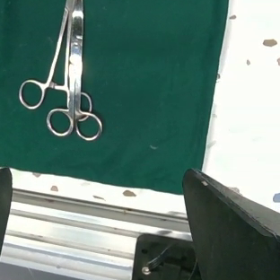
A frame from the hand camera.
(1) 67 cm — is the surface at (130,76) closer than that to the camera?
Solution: yes
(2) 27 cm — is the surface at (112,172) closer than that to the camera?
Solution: no
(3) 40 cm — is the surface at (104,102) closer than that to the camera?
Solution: yes
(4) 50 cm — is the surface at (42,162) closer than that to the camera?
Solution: yes
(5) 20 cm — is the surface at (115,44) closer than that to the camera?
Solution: no
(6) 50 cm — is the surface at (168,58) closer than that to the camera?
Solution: yes
